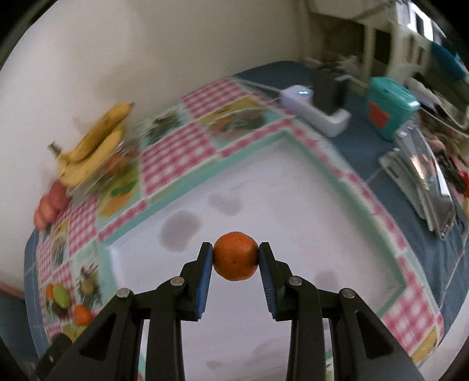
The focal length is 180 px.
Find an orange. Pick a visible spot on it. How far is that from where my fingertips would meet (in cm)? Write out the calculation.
Where the fingertips would meet: pixel (235, 250), depth ≈ 12.9 cm
Orange: pixel (235, 256), depth ≈ 11.2 cm
Ahead = object depth − fingertip depth = 11.2 − 12.9 = -1.7 cm
Right of the fingertips ≈ 0.0 cm
Down from the fingertips ≈ -0.1 cm
Straight-line distance = √(ahead² + right² + down²) = √((-1.7)² + 0.0² + (-0.1)²) = 1.7 cm
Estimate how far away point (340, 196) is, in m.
0.17
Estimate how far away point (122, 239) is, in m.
0.21
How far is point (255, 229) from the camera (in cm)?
19.0
